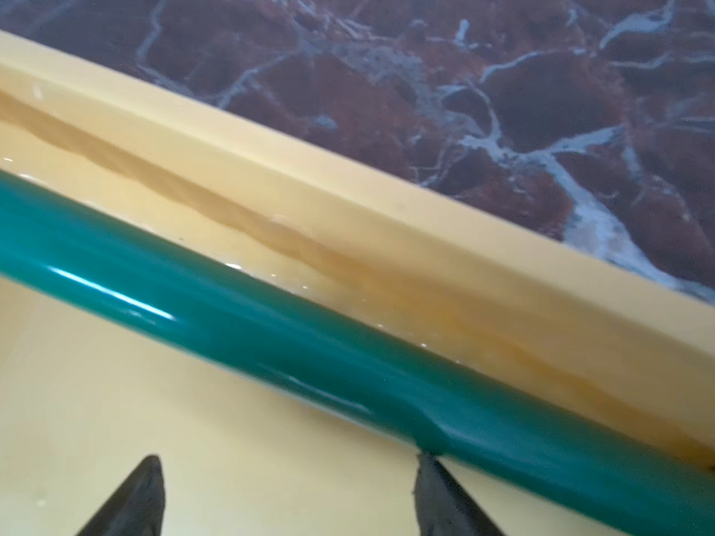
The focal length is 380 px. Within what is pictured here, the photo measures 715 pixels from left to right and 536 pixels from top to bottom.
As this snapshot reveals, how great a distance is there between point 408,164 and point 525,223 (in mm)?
47

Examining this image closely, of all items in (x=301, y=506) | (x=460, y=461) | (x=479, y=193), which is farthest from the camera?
(x=479, y=193)

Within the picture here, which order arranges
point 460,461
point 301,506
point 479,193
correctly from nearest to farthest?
point 460,461 → point 301,506 → point 479,193

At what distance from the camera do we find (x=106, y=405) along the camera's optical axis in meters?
0.126

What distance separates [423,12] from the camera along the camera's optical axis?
0.535ft

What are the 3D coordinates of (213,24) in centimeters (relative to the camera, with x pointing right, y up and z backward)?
(-6.5, 10.2, -15.7)

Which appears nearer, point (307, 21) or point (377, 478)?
point (377, 478)

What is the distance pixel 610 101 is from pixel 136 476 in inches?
7.63

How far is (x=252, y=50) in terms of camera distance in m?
0.156

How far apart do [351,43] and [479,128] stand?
0.062 meters

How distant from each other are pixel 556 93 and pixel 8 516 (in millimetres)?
253

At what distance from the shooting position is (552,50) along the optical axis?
0.163 metres

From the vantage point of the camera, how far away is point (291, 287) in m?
0.133

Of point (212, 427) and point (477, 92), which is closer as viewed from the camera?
point (212, 427)

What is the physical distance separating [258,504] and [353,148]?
0.127 metres

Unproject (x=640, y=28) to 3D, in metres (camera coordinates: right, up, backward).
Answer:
(0.106, 0.086, -0.166)

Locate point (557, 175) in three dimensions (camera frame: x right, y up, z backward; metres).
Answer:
(0.072, 0.033, -0.156)

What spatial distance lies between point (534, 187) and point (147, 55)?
0.556 feet

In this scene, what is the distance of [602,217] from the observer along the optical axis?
0.507ft

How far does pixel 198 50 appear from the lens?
0.508ft

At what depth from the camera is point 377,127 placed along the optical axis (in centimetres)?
15.4

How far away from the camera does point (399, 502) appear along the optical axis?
0.427 ft

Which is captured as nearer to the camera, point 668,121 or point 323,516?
point 323,516
